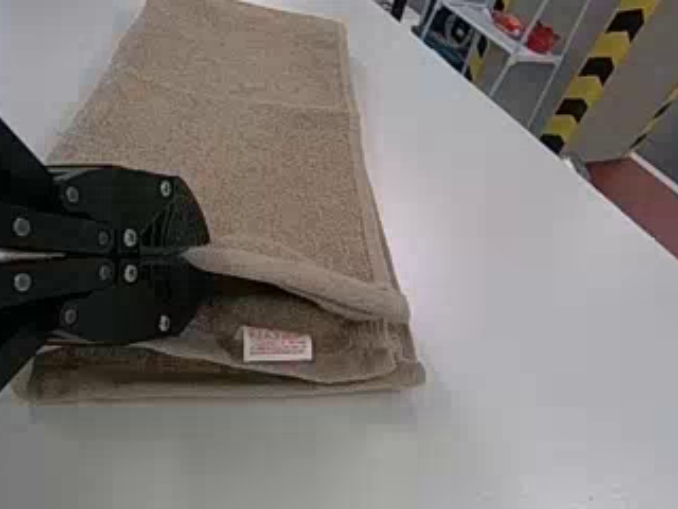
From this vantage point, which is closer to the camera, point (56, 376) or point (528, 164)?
point (56, 376)

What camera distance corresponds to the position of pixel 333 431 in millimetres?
195

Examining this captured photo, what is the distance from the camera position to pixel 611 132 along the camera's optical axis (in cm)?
227.1

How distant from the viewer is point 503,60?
7.526ft

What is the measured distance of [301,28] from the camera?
1.517 ft

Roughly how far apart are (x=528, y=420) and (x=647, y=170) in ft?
9.737

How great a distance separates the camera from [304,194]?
0.289m

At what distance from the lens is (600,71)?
1888 mm

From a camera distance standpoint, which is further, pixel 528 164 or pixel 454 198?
pixel 528 164

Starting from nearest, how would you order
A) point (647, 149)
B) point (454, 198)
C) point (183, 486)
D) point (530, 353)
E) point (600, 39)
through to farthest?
1. point (183, 486)
2. point (530, 353)
3. point (454, 198)
4. point (600, 39)
5. point (647, 149)

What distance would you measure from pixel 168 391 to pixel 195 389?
10mm

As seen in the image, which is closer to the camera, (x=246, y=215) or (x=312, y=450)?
(x=312, y=450)

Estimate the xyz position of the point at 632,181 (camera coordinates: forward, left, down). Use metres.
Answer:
(2.413, -1.607, -0.401)

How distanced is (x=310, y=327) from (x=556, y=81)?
7.327ft

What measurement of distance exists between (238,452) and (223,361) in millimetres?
38

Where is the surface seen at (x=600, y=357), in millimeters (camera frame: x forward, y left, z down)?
(261, -154, 61)

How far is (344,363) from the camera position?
208 mm

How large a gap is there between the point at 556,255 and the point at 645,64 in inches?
86.95

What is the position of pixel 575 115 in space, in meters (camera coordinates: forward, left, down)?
(2.032, -1.081, -0.635)

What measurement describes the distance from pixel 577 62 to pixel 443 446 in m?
2.208

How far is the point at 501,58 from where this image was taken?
229.3cm

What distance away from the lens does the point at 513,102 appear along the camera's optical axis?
2.238 m

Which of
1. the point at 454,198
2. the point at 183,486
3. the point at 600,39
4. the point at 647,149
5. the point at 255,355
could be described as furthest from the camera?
the point at 647,149
